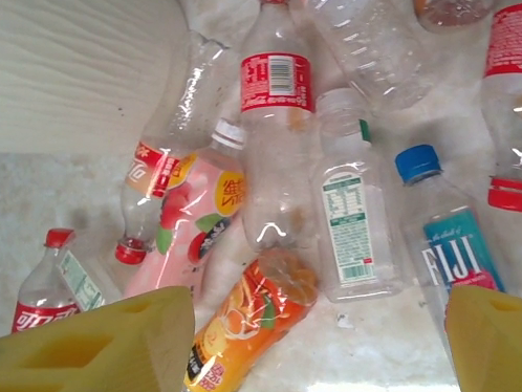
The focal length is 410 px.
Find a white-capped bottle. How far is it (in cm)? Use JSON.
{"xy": [357, 229], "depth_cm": 28.7}
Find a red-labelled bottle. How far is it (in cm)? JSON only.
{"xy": [46, 302], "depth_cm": 46.1}
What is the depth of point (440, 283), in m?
0.26
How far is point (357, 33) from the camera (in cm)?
31.4
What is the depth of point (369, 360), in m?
0.34
